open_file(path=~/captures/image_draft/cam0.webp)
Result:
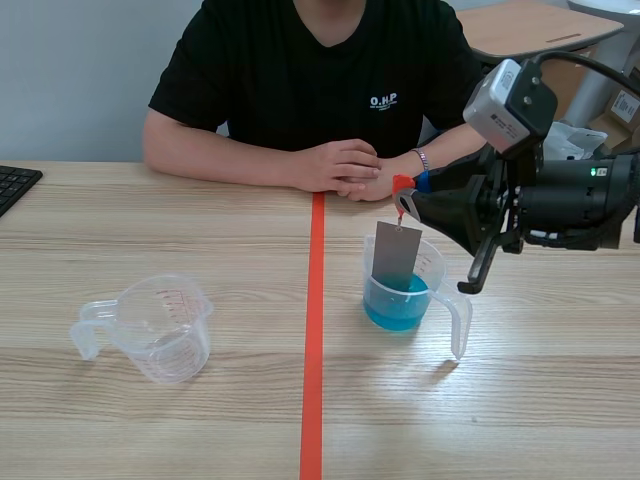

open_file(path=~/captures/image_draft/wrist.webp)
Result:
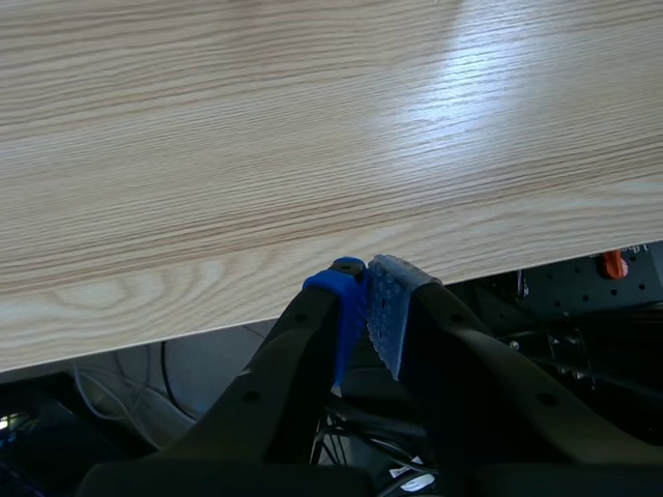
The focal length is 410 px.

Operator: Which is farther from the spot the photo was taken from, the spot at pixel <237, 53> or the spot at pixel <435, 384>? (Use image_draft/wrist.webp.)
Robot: spot at pixel <237, 53>
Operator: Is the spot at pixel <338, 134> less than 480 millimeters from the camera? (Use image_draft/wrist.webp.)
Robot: Yes
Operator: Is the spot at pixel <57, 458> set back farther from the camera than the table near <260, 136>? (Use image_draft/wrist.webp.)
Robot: Yes
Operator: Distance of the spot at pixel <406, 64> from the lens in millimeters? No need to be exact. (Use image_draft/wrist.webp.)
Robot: 221
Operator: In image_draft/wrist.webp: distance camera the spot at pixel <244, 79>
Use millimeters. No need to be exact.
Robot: 220
